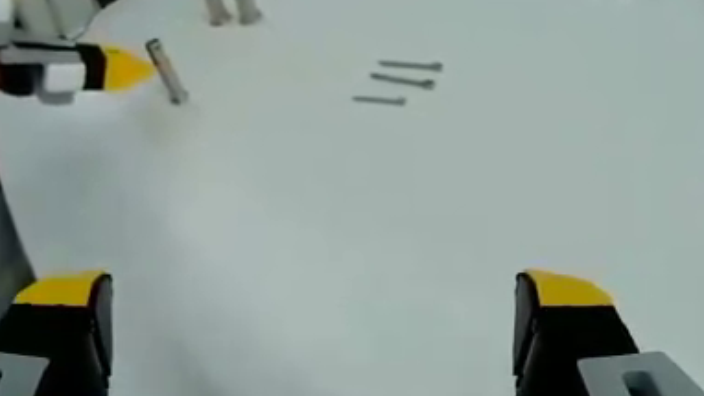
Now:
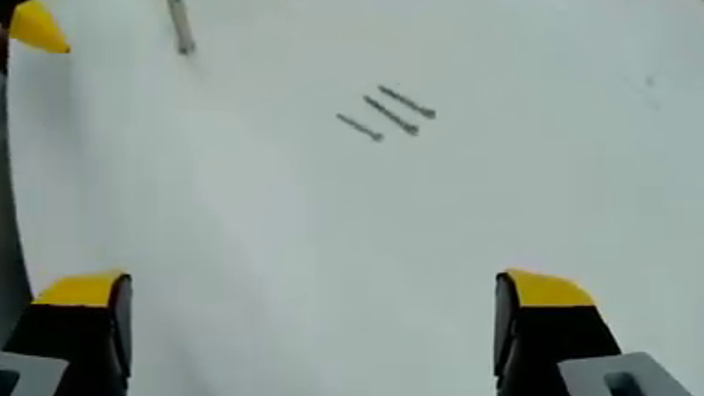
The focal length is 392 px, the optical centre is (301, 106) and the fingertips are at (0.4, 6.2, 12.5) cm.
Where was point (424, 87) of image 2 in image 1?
[419, 49]
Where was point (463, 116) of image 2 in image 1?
[465, 61]
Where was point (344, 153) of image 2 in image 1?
[373, 126]
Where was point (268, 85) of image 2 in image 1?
[272, 99]
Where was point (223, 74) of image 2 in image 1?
[222, 107]
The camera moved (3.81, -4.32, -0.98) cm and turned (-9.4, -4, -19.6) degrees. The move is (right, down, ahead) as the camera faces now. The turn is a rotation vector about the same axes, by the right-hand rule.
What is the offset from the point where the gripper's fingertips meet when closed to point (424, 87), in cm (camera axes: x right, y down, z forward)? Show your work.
Match in image 1: (419, 49)
Lens distortion: small
Corrected for the turn = (419, 49) rotated by (9.4, 4, 19.6) degrees = (477, 31)
Parallax in y = 31 - 87 = -56 px
Pixels from centre = 31 - 106 = -75 px
Depth = (focal length * move down - pixels from centre * move ahead) / parallax = (392 * (-4.32) - (-75) * (-0.98)) / (-56) = (-1693.44 - 73.5) / (-56) = -1766.94 / (-56) = 31.6 cm
Right of the camera ≈ 10.4 cm
Down from the camera ≈ -1.5 cm
Offset = (right, down, depth) - fingertips = (10.4, -1.5, 31.6) - (0.4, 6.2, 12.5) = (10.0, -7.7, 19.1) cm
Would closing now pinch that exact spot? no
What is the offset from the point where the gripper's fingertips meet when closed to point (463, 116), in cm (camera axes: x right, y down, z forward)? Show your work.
Match in image 1: (465, 61)
Lens distortion: small
Corrected for the turn = (465, 61) rotated by (9.4, 4, 19.6) degrees = (519, 59)
Parallax in y = 59 - 116 = -57 px
Pixels from centre = 59 - 106 = -47 px
Depth = (focal length * move down - pixels from centre * move ahead) / parallax = (392 * (-4.32) - (-47) * (-0.98)) / (-57) = (-1693.44 - 46.06) / (-57) = -1739.5 / (-57) = 30.5 cm
Right of the camera ≈ 13.4 cm
Down from the camera ≈ 0.9 cm
Offset = (right, down, depth) - fingertips = (13.4, 0.9, 30.5) - (0.4, 6.2, 12.5) = (13.0, -5.3, 18.0) cm
Would closing now pinch that exact spot? no
